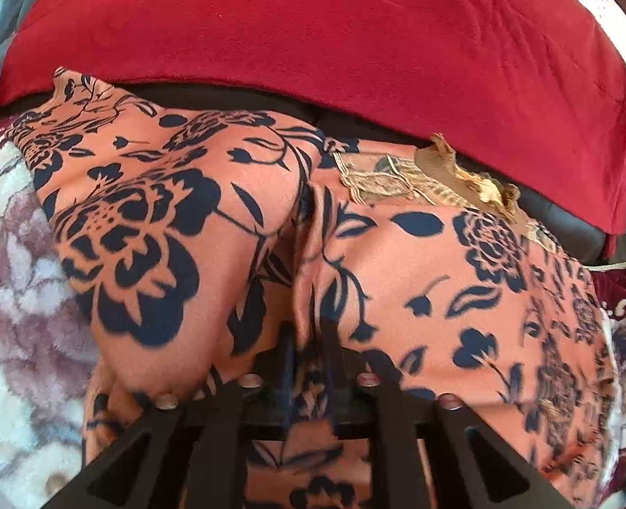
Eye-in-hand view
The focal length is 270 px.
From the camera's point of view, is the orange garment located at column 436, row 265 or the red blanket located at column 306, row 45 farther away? The red blanket
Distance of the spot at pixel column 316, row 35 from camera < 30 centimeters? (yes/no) Yes
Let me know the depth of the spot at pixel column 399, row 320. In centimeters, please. 12 centimeters
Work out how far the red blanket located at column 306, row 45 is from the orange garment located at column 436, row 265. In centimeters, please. 22 centimeters
